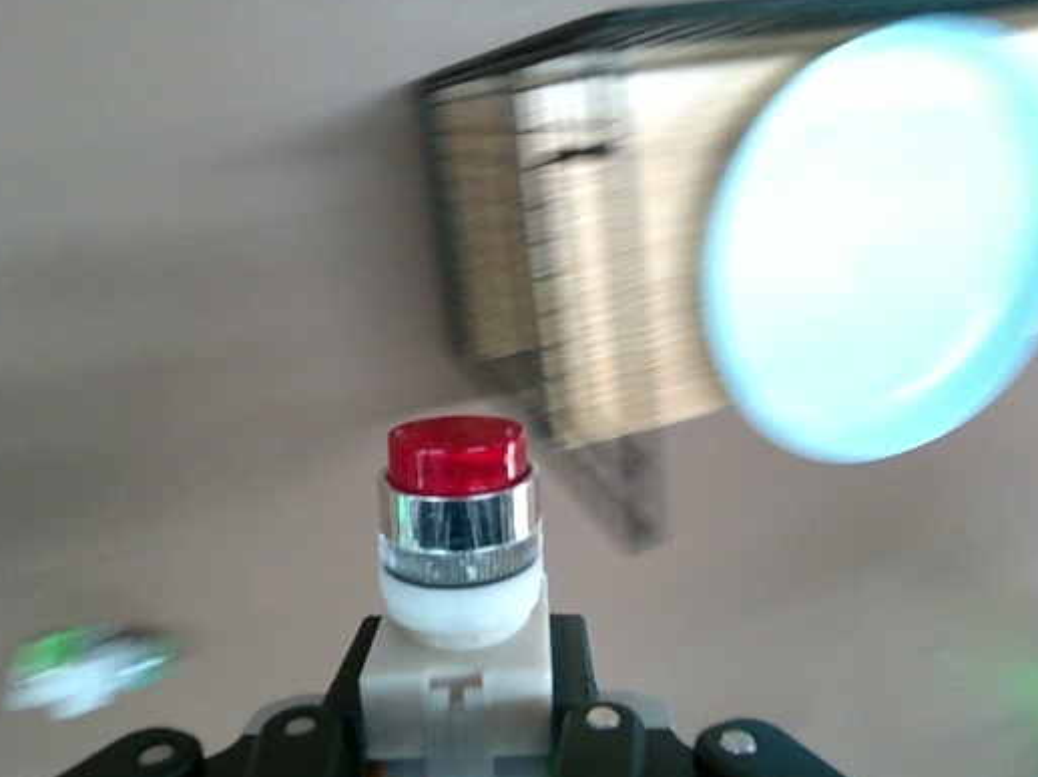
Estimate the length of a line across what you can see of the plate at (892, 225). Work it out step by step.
True span ~ 19.3 cm
Edges: (893, 25), (893, 454)
Span in the image = 454 - 25 = 429 px
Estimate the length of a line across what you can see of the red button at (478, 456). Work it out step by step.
True span ~ 2.3 cm
Edges: (390, 456), (527, 456)
Span in the image = 527 - 390 = 137 px
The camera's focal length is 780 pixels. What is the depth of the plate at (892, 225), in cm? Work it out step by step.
Distance = focal length * true span / span in the image = 780 * 19.3 / 429 = 35.1 cm
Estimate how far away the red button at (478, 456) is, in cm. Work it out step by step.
Distance = focal length * true span / span in the image = 780 * 2.3 / 137 = 13.1 cm
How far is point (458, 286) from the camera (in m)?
0.456
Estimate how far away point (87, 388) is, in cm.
41.0
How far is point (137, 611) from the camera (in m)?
0.452
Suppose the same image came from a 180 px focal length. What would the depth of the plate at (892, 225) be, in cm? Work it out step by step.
Distance = focal length * true span / span in the image = 180 * 19.3 / 429 = 8.1 cm
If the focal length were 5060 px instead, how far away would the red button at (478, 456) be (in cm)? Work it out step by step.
Distance = focal length * true span / span in the image = 5060 * 2.3 / 137 = 84.9 cm
